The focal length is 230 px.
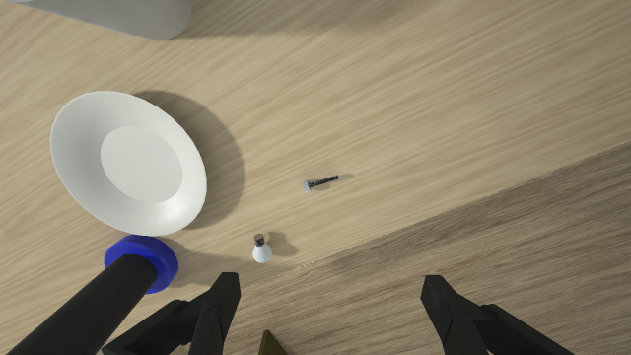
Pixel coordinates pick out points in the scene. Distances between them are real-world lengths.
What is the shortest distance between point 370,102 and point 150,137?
0.807 ft

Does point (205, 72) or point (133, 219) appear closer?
point (205, 72)

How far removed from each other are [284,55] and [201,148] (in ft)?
0.454

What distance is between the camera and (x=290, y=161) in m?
0.269

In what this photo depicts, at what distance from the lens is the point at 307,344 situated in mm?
1496

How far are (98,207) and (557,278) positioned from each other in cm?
191.5

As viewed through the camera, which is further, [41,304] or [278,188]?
[41,304]

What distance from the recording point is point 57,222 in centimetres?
30.9

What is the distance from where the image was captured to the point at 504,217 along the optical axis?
3.675ft

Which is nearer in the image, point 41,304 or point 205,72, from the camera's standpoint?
point 205,72

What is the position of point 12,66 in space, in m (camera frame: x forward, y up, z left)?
(0.240, 0.115, 0.315)

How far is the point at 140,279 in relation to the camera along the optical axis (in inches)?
11.12

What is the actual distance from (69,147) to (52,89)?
63 mm

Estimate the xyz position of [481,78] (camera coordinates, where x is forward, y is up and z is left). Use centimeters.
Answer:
(23.2, 10.0, -16.7)

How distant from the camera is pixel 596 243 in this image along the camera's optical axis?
115.9cm

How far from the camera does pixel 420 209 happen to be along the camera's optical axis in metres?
0.287

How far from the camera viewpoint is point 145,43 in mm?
229
